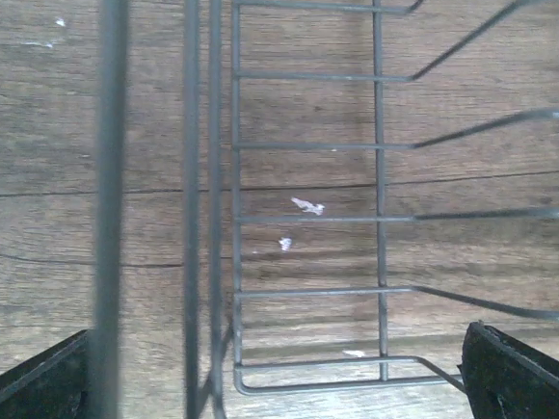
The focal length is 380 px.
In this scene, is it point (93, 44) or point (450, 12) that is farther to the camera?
point (450, 12)

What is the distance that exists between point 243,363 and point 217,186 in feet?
0.260

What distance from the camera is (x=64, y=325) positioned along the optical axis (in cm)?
15.8

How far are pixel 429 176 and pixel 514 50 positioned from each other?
0.081m

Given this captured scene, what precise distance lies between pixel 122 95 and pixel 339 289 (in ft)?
0.421

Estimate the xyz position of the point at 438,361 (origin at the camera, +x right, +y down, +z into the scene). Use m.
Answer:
(0.076, 0.073, 0.177)

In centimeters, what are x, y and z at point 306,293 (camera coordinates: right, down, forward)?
(1.2, 3.8, 17.0)

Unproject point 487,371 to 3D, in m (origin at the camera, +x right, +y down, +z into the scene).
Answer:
(0.046, 0.036, 0.082)

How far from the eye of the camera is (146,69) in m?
0.166

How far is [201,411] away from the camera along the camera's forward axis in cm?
16.2

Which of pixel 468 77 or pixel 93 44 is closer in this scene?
pixel 93 44

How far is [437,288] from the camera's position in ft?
0.584

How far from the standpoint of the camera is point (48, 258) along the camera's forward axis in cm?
15.8

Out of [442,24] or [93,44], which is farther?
[442,24]

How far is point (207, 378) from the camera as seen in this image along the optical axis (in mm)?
164

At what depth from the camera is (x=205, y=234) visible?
0.166m

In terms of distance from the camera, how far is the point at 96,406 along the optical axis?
86 mm

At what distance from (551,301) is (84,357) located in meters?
0.207

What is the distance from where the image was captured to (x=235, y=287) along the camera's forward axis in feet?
0.547

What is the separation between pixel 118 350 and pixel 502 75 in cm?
22.2

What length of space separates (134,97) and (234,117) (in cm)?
4.4
